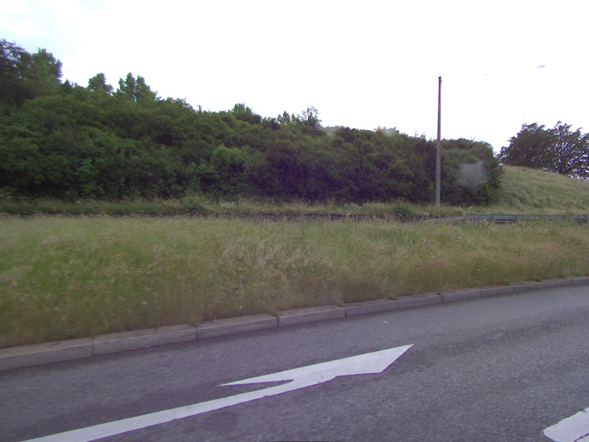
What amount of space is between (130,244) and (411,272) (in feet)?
17.2

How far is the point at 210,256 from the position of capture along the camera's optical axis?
22.3ft

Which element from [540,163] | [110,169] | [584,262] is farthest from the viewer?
[540,163]

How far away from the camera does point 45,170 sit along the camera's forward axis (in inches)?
719

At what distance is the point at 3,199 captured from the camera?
17201 mm

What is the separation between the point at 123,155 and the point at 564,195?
41.8 m

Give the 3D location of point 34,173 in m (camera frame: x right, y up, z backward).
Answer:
(-12.63, 2.20, -17.95)

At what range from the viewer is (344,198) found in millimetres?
27715

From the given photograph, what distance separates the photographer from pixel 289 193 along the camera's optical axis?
2671 cm

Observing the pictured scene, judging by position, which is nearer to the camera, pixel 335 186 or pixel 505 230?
pixel 505 230

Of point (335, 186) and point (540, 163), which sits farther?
point (540, 163)

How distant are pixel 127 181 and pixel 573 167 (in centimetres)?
7030

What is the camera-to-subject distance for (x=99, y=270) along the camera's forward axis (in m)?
5.10

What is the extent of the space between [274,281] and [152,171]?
17698mm

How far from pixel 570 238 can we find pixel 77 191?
75.0 feet

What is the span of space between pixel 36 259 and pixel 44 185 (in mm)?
16383

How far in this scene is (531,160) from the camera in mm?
59524

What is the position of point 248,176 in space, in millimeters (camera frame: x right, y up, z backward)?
(-3087, 2862, -24601)

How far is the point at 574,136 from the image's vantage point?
57.6m

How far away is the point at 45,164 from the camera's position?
18.2 metres

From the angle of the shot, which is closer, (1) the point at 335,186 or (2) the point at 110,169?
(2) the point at 110,169

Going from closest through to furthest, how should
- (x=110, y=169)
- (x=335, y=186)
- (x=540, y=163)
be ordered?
(x=110, y=169) < (x=335, y=186) < (x=540, y=163)

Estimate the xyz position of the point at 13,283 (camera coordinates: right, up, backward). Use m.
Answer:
(-3.38, -0.72, -4.44)
